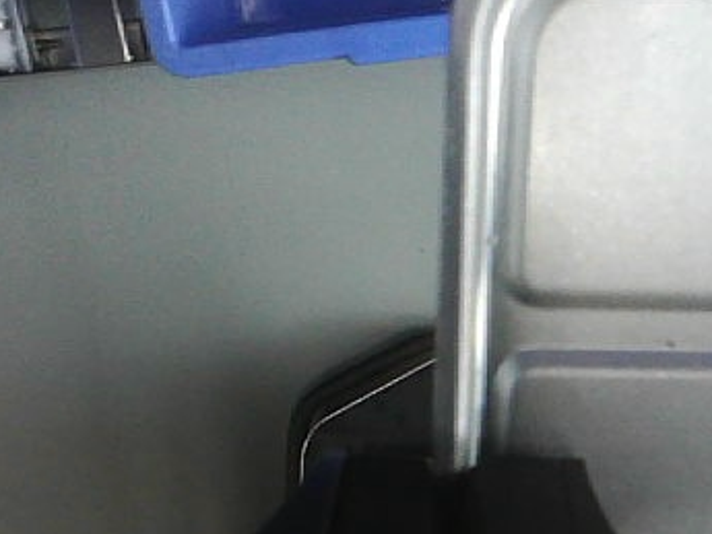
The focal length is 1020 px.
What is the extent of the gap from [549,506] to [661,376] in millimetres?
27

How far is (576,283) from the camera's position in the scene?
0.384 ft

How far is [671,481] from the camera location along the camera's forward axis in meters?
0.12

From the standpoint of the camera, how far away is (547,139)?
114 mm

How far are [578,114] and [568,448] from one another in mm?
41

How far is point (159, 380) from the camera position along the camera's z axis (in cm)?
96.7

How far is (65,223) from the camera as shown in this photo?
93.6cm

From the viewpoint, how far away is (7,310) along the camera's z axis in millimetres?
952

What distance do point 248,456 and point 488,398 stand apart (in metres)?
0.91

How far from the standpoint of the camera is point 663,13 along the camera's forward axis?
0.370ft

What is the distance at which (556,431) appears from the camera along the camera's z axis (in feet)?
0.40

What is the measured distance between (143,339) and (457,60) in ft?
2.84

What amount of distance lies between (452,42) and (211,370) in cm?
86.5

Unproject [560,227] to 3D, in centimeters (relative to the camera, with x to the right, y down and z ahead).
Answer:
(2.4, -0.5, 11.6)

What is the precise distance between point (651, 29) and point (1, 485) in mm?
987

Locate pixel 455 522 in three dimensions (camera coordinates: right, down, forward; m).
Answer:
(0.010, 0.027, 0.104)

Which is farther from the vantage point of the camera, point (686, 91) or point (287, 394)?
point (287, 394)

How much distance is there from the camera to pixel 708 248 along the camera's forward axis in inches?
4.58

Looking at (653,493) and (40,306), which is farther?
(40,306)

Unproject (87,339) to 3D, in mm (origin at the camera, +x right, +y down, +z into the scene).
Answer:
(-246, 68, 955)

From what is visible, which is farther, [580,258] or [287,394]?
[287,394]
